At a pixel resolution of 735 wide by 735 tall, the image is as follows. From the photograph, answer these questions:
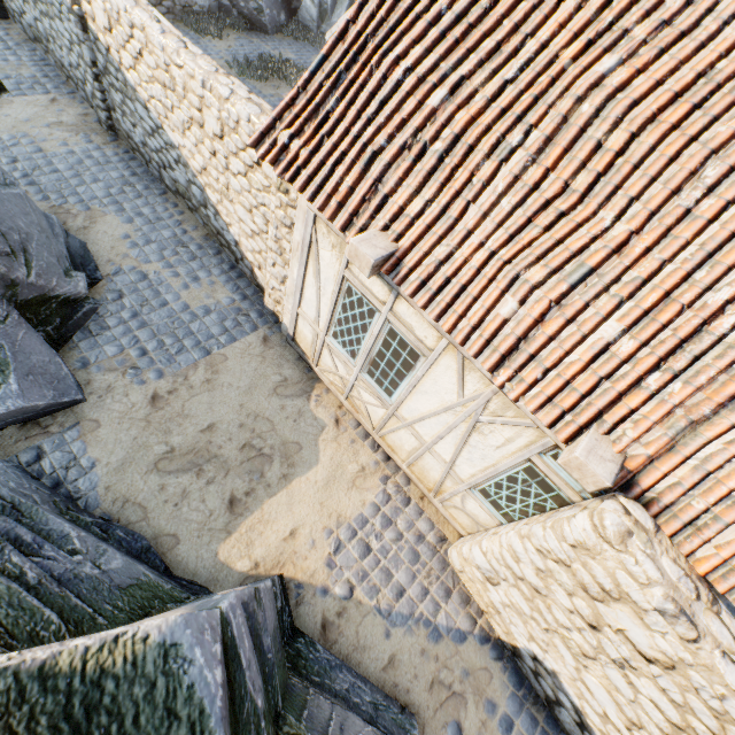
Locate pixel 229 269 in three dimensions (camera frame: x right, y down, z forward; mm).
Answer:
(-2737, -1942, 7270)

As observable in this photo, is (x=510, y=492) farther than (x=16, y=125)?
No

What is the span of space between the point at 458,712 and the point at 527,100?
6995mm

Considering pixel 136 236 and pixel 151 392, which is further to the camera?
pixel 136 236

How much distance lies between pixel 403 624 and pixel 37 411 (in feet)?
18.2

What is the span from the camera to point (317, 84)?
430 centimetres

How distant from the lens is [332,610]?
4781 millimetres

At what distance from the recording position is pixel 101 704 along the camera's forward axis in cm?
210

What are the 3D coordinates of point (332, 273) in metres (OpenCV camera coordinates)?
(-0.46, -1.23, 4.82)

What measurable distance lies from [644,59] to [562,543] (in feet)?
14.9

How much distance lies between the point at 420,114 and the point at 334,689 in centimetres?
637

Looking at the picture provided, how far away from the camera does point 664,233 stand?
3.27 m

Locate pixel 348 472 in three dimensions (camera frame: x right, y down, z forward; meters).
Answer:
(-0.30, 1.66, 5.79)

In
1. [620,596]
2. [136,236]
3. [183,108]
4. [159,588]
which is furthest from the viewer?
[136,236]

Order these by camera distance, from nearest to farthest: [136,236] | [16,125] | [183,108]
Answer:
[183,108], [136,236], [16,125]

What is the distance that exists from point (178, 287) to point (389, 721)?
23.3 feet

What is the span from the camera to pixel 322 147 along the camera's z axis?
14.1ft

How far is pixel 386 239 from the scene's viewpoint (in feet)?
13.1

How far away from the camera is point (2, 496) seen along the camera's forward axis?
12.6 feet

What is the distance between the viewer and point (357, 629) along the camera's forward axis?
15.6 feet

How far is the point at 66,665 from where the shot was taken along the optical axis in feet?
7.03

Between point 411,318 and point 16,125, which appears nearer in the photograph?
point 411,318

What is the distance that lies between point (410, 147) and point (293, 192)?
5.41 feet
